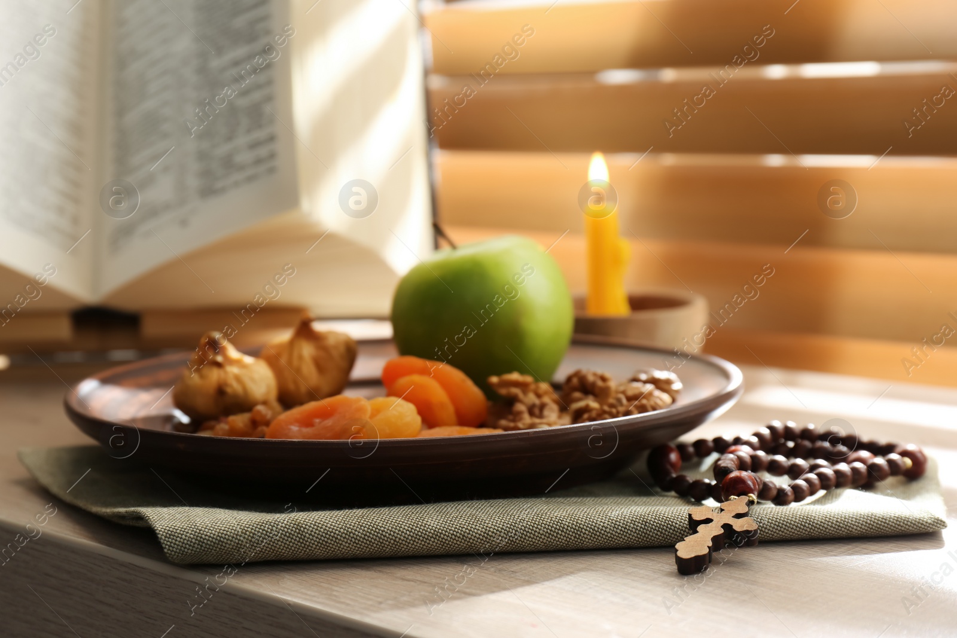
the folded cloth longest dimension (inches) = 12.4
required jaw opening for the green apple (inches) = 3.2
the lit candle at column 604, row 245 physical width (inches) = 0.8
lens-to-folded cloth distance (inches) = 17.1
